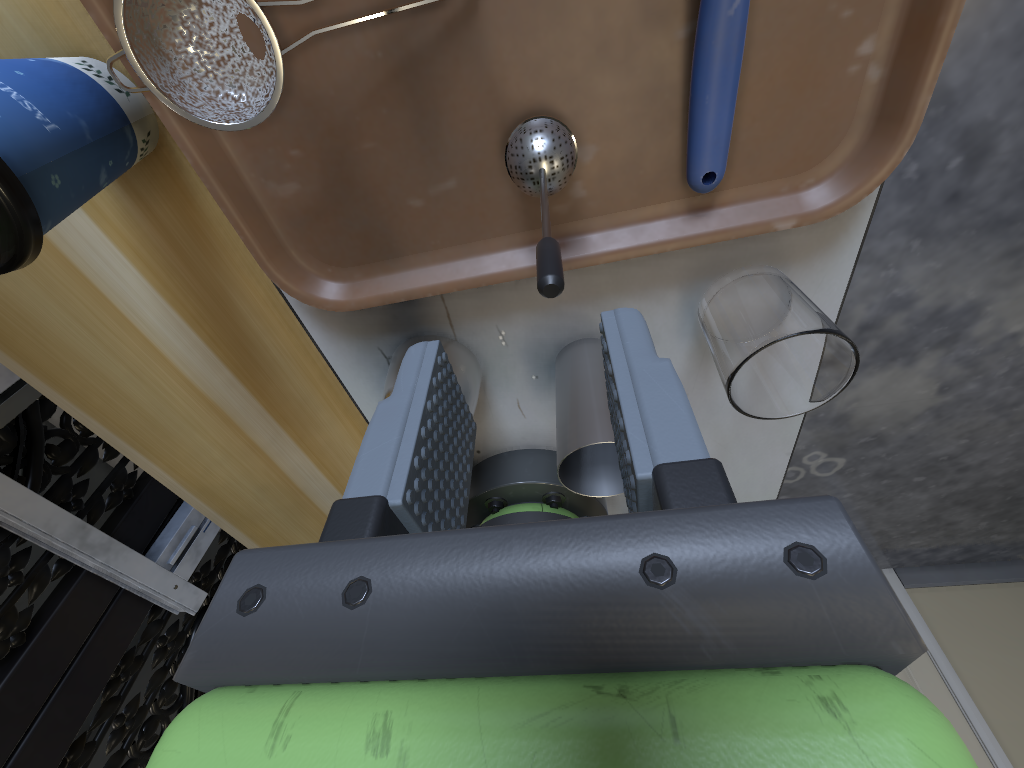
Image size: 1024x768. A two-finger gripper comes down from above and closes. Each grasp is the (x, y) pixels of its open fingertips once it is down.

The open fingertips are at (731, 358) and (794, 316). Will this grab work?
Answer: No

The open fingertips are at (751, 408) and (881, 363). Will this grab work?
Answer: No

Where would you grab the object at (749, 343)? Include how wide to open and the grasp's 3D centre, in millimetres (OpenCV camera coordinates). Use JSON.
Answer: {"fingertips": [[712, 380], [843, 316]], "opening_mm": 90, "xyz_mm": [185, -24, 314]}

